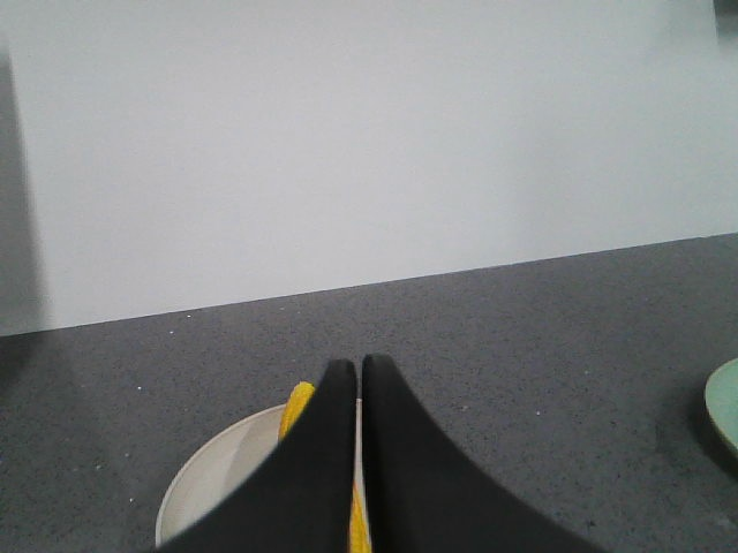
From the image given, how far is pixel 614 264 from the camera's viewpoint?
0.684m

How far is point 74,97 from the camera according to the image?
582 millimetres

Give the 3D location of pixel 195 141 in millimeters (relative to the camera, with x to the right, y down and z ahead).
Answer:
(-169, -123, 617)

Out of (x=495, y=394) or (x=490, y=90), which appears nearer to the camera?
(x=495, y=394)

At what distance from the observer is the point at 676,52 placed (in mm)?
674

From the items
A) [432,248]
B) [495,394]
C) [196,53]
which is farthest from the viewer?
[432,248]

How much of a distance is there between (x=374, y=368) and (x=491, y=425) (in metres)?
0.367

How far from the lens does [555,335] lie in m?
0.551

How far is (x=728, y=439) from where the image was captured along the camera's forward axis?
0.378 m

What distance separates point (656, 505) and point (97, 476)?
0.386 metres

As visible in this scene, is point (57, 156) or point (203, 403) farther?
point (57, 156)

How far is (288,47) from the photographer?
600 millimetres

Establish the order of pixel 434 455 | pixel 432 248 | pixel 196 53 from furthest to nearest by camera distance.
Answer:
pixel 432 248, pixel 196 53, pixel 434 455

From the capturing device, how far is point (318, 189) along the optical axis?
2.168 feet

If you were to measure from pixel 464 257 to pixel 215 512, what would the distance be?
26.86 inches

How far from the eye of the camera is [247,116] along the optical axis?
2.026ft

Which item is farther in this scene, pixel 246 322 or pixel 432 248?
pixel 432 248

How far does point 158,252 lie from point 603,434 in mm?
488

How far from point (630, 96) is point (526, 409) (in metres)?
0.435

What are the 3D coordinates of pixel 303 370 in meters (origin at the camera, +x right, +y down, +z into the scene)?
(-0.045, 0.107, 0.531)

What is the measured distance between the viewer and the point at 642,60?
671 millimetres

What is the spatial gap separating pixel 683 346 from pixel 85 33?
63.7 centimetres

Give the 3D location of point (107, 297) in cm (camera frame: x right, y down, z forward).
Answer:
(-28.3, 4.9, 66.6)
